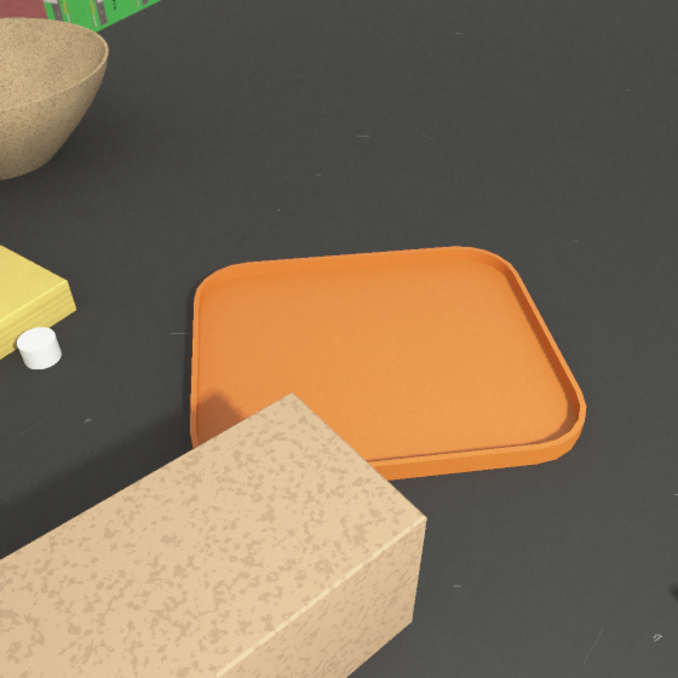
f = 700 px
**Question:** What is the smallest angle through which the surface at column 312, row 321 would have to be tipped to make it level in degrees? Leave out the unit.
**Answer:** 0

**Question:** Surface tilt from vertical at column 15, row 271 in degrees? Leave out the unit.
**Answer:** 90

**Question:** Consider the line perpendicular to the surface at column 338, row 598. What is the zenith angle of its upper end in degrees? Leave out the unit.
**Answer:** 90

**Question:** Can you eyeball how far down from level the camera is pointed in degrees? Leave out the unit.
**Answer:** 42

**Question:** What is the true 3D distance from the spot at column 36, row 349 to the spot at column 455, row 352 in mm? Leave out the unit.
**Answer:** 204

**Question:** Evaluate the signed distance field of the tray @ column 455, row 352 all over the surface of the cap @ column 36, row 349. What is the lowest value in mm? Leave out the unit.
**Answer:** 67

